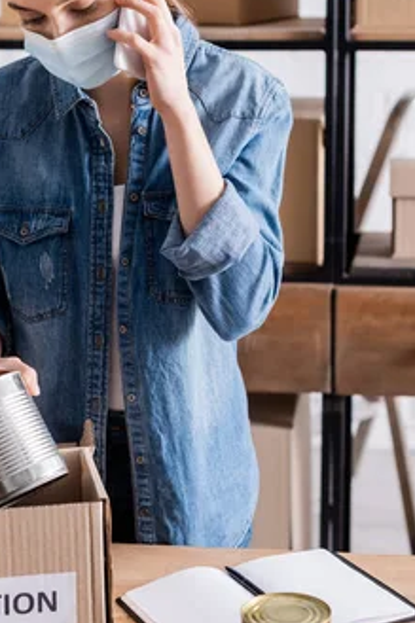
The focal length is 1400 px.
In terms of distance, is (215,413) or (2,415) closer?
(2,415)

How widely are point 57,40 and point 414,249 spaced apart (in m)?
1.21

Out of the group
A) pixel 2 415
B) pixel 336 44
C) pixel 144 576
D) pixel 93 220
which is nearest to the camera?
pixel 2 415

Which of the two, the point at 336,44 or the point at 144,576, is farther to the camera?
the point at 336,44

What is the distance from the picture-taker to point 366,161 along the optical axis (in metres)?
3.85

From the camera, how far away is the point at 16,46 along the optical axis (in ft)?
8.80

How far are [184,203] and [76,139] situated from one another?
26 centimetres

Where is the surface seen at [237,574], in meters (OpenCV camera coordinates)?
(0.03, 0.26, 1.40)

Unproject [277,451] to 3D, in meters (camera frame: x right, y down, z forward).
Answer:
(0.13, 0.27, 2.68)

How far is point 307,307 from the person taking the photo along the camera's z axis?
2642 millimetres

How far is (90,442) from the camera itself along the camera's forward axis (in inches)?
52.8

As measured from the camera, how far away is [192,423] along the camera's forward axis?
5.67 ft

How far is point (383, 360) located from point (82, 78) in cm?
116

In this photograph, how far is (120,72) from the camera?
173cm

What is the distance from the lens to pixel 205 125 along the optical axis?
166 centimetres

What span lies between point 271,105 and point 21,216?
0.34 meters

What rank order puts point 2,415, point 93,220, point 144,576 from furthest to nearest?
point 93,220
point 144,576
point 2,415

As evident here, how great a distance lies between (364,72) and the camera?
12.5 ft

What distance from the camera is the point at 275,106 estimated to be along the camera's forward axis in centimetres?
167

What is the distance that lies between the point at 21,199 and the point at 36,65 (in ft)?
0.64

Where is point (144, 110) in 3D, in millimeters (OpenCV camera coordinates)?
(-76, -243, 1689)

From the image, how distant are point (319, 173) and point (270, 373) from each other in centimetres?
39

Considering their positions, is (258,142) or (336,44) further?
(336,44)
